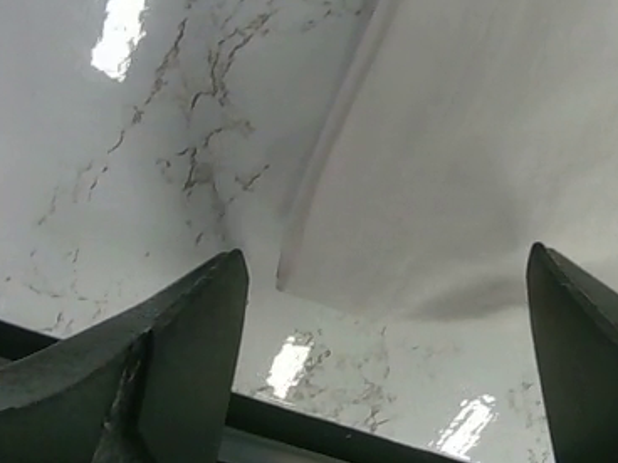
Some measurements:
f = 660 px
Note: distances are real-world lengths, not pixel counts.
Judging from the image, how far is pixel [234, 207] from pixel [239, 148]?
That's roughly 1.5 centimetres.
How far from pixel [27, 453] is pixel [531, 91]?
About 11.5 centimetres apart.
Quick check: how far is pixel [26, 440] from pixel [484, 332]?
Approximately 12.8 centimetres.
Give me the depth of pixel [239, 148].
It's 14.5 centimetres away.
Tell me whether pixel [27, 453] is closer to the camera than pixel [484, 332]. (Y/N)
Y.
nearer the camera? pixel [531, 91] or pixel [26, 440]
Pixel [26, 440] is nearer.
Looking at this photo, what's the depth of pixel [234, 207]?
15.3 centimetres from the camera.
